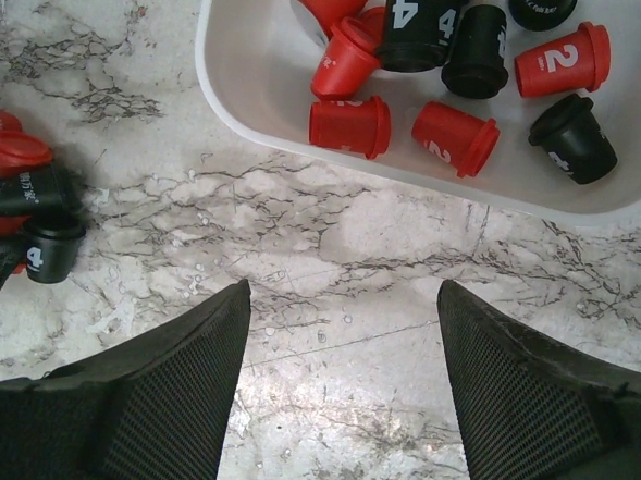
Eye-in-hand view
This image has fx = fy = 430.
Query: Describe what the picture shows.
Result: Two dark ridged gripper fingers hover over a marble-patterned surface, with red and black numbered cups in a white bin at the top and more cups in a pile at the left.
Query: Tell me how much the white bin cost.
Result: I can't tell the bin's price from the photo.
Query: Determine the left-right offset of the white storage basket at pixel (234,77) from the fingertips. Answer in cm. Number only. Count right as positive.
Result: -6.1
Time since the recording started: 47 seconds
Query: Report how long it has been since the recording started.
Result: It has been 47 seconds since the recording started.
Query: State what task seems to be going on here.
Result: It looks like small cups are being sorted or moved between the table and a container.
